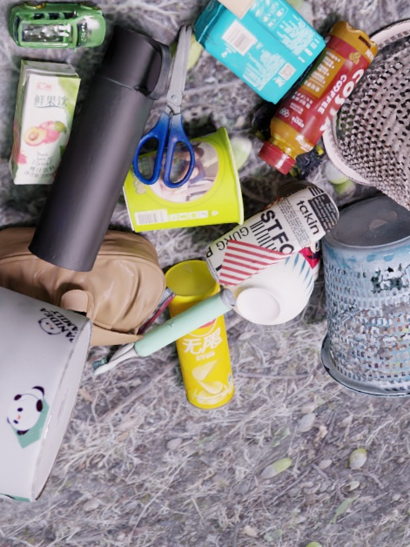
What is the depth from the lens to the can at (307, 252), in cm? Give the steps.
Opposite edges: (302, 179), (314, 272)
Actual size parallel to the image plane ≈ 11.9 cm
Size in pixels = √((314 - 302)² + (272 - 179)²) = 94 px
Focal length ≈ 800 px
Depth = focal length × actual size / size in pixels = 800 × 11.9 / 94 = 101.3 cm
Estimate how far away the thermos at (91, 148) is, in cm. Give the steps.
Opposite edges: (147, 36), (52, 265)
Actual size parallel to the image plane ≈ 24.7 cm
Size in pixels = √((147 - 52)² + (265 - 36)²) = 248 px
Depth = focal length × actual size / size in pixels = 800 × 24.7 / 248 = 79.7 cm
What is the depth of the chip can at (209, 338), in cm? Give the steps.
Opposite edges: (187, 260), (212, 409)
Actual size parallel to the image plane ≈ 19.7 cm
Size in pixels = √((212 - 187)² + (409 - 260)²) = 151 px
Depth = focal length × actual size / size in pixels = 800 × 19.7 / 151 = 104.4 cm
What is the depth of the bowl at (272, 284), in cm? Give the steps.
Opposite edges: (233, 308), (319, 259)
Actual size parallel to the image plane ≈ 12.4 cm
Size in pixels = √((319 - 233)² + (308 - 259)²) = 99 px
Depth = focal length × actual size / size in pixels = 800 × 12.4 / 99 = 100.2 cm
